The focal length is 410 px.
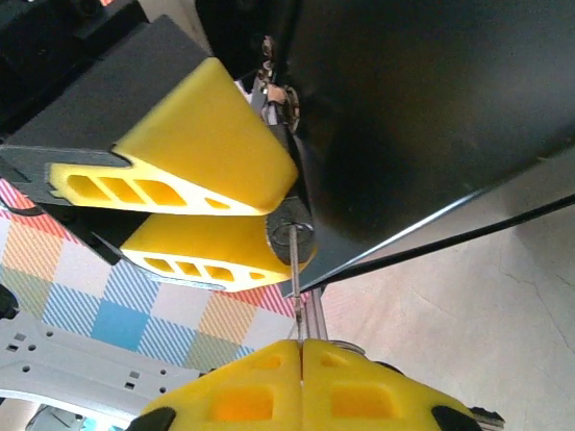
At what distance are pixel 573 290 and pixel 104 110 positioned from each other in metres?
0.243

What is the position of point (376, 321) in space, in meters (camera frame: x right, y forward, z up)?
(0.095, 0.438, -0.113)

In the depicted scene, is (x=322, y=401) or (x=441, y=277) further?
(x=441, y=277)

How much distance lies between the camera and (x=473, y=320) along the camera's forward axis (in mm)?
289

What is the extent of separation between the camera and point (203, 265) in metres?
0.130

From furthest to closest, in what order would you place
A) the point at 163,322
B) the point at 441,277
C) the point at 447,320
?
the point at 163,322 > the point at 441,277 > the point at 447,320

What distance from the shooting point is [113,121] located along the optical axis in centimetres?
9.5

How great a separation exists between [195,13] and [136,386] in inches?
13.75

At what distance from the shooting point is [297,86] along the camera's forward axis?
129 mm

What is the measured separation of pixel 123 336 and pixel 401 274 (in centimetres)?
55.3

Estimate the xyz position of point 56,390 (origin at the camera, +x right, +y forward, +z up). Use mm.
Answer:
(-203, 363, -154)

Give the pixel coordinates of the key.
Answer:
(295, 269)

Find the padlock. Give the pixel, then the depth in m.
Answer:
(289, 231), 0.109 m

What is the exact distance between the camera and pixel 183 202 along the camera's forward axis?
3.99 inches

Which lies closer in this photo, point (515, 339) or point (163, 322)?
point (515, 339)

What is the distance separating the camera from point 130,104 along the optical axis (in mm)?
97

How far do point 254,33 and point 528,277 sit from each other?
21.8 cm

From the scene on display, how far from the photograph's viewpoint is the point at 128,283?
0.717 meters

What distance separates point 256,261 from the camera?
121mm
